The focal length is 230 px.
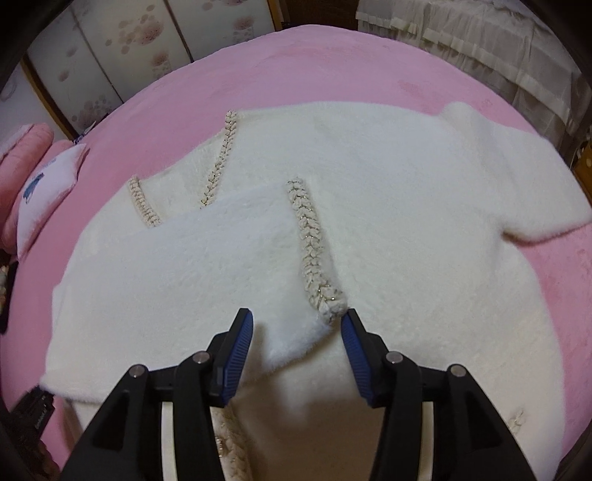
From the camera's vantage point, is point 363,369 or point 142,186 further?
point 142,186

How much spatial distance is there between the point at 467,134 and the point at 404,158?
0.107 metres

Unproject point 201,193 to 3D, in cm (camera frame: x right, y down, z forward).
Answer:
(-8.5, -5.4, 18.5)

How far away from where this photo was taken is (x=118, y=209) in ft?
0.678

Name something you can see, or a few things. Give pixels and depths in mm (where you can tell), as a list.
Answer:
- pink blanket (333, 67): 296 mm
- frilled bed cover (500, 56)
- fluffy white cardigan (370, 207): 144 mm

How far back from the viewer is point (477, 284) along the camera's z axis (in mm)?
108

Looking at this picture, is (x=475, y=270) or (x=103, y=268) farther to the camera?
(x=103, y=268)

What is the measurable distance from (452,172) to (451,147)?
38 millimetres

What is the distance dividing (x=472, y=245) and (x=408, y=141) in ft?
0.350

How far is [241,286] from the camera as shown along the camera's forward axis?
0.456 feet

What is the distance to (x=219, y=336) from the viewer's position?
3.61 inches

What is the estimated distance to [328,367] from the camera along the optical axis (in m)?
0.109

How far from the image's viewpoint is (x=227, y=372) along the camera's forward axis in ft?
0.229

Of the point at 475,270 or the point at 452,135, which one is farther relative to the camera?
the point at 452,135

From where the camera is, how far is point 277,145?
7.47 inches

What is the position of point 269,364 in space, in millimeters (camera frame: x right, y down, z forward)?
(-15, 61, 113)

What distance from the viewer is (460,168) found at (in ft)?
0.471

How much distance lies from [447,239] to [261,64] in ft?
1.728
